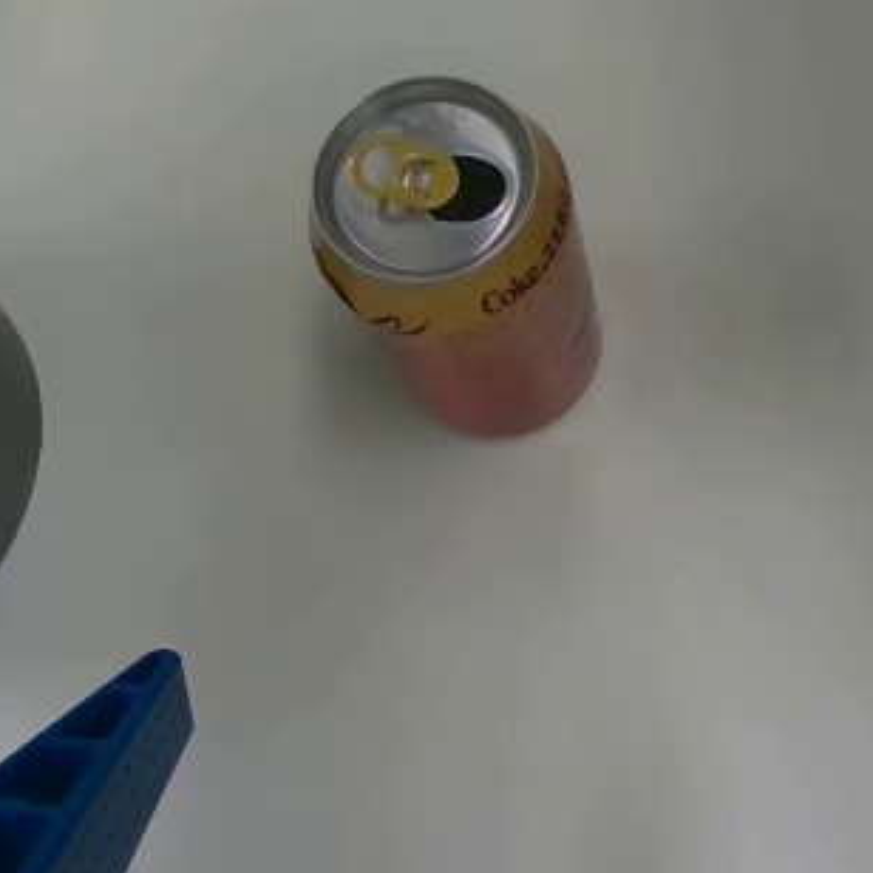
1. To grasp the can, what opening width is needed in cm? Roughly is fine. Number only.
6
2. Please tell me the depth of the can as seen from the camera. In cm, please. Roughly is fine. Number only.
26
